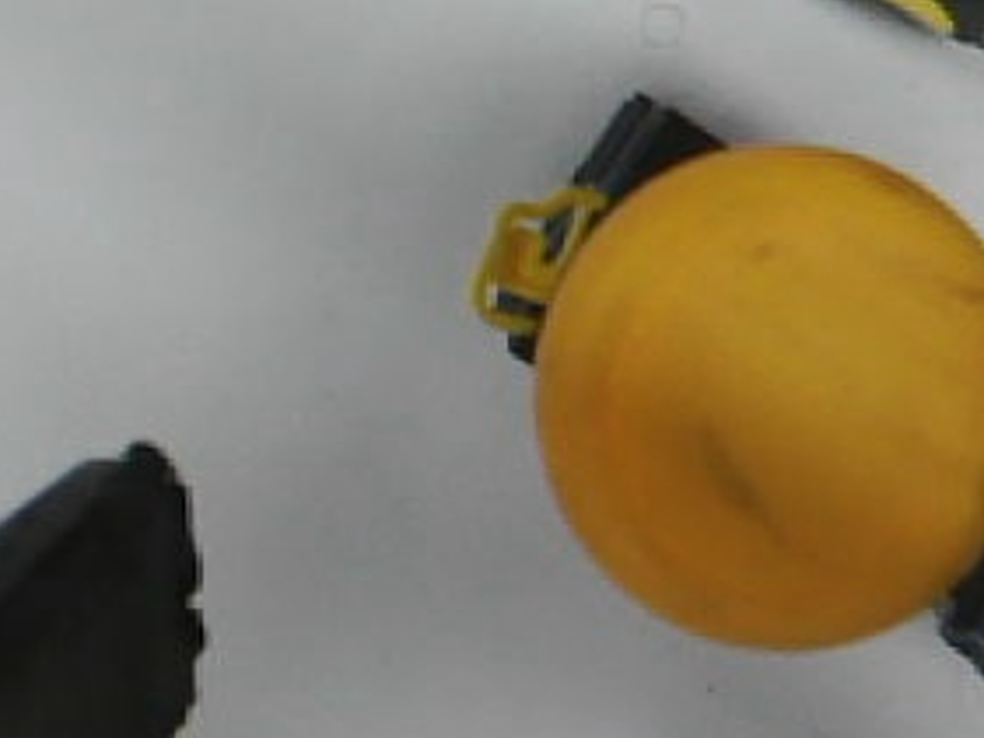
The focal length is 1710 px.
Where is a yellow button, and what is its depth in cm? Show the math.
Position in the image: (786, 351)
Endpoints: (786, 148), (786, 645)
Size in the image = 645 − 148 = 497 px
Physical size ≈ 3.8 cm
Distance = focal length × physical size ÷ size in the image = 1710 × 3.8 ÷ 497 = 13.1 cm
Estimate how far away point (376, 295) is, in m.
0.201
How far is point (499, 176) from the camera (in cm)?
20.1
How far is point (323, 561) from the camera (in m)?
0.202
